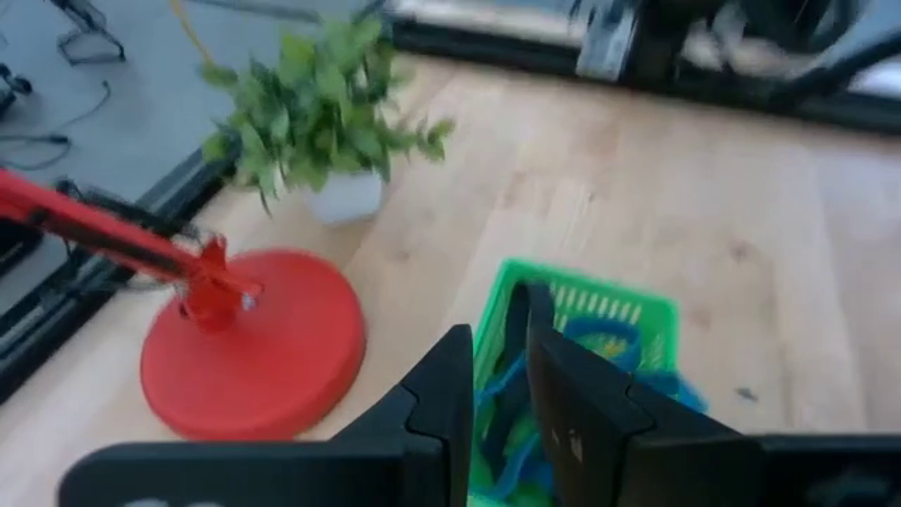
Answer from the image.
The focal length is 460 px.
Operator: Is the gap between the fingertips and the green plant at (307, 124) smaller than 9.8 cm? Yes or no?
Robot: no
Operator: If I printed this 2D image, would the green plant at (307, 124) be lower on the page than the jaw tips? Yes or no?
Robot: no
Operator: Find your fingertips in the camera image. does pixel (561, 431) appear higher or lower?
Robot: lower
